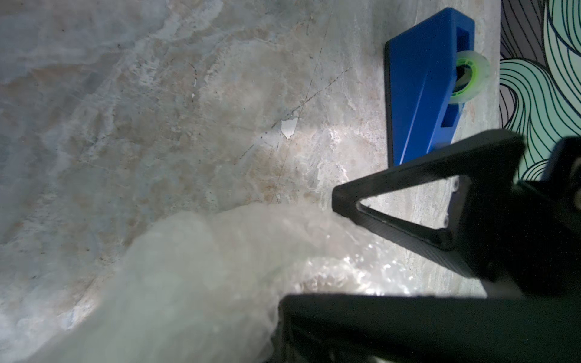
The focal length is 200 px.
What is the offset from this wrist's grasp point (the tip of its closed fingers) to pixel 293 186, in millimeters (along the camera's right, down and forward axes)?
(6, -49, 96)

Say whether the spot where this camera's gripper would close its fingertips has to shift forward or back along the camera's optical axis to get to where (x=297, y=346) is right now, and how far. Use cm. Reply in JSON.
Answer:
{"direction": "back", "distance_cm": 3.2}

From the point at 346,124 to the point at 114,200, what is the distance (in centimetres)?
20.8

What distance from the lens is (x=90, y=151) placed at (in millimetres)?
120

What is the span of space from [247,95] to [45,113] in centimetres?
11.8

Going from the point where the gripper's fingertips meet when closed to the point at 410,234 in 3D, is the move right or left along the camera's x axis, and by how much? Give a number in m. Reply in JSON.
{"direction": "right", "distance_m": 0.069}

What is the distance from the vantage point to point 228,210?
0.161m

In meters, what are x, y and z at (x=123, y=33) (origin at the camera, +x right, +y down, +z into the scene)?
(-0.101, -0.088, 0.125)

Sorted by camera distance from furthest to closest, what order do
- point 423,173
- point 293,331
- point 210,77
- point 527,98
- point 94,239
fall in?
point 527,98
point 210,77
point 94,239
point 423,173
point 293,331

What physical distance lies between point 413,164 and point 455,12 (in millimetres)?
199

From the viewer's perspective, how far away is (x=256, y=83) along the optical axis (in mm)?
169

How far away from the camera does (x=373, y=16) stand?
0.769 feet

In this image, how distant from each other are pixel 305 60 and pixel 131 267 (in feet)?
0.676

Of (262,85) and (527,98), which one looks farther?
(527,98)

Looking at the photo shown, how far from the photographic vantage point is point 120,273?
0.128 m

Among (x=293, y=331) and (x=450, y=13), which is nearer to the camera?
(x=293, y=331)

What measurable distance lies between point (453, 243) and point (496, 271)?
20 millimetres

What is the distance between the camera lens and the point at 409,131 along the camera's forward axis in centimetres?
23.7

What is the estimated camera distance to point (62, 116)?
0.374 ft

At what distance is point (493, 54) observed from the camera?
0.431 m

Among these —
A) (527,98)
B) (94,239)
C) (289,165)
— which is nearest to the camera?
(94,239)

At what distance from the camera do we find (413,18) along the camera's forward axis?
27.4cm

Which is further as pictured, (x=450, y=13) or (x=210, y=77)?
(x=450, y=13)

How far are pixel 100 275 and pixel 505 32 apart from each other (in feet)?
2.637

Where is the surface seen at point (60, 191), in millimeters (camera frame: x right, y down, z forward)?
(-127, 3, 114)

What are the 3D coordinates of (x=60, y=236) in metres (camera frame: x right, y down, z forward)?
(-0.128, 0.027, 0.115)

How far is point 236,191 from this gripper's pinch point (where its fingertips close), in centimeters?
9.2
